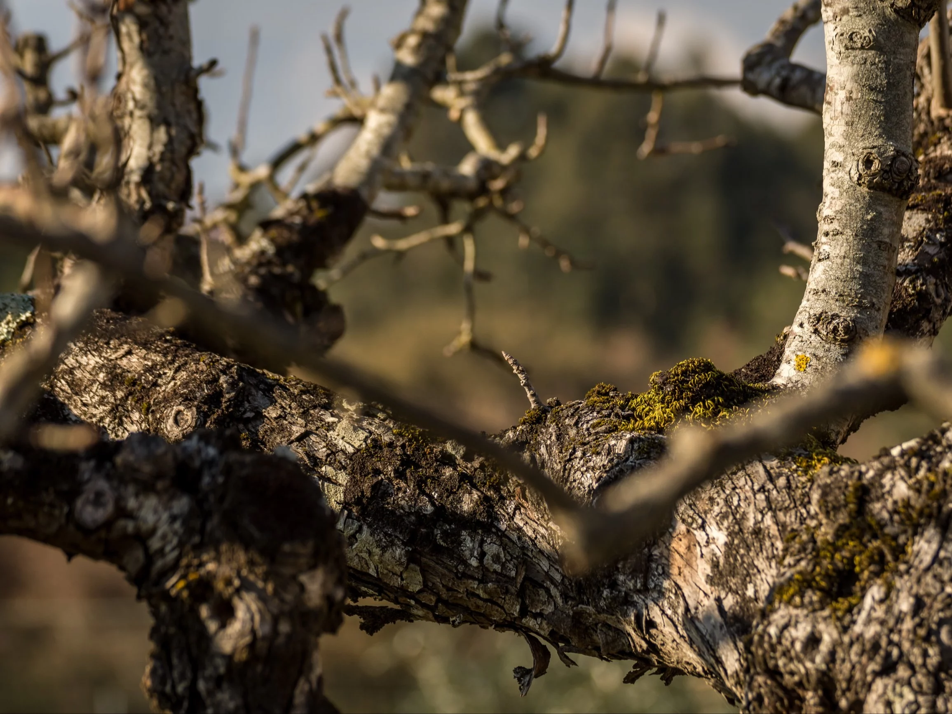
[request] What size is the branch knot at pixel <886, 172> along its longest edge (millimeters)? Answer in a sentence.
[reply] At its longest, the branch knot at pixel <886, 172> measures roughly 35 millimeters.
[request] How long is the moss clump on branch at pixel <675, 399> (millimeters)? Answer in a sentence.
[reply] The longest side of the moss clump on branch at pixel <675, 399> is approximately 97 millimeters.
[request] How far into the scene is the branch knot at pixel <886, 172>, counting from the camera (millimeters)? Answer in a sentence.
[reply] The range from the camera to the branch knot at pixel <886, 172> is 646 millimeters.
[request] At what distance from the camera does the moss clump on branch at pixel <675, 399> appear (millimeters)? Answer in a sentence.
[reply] In camera coordinates, the moss clump on branch at pixel <675, 399> has a depth of 646 millimeters.
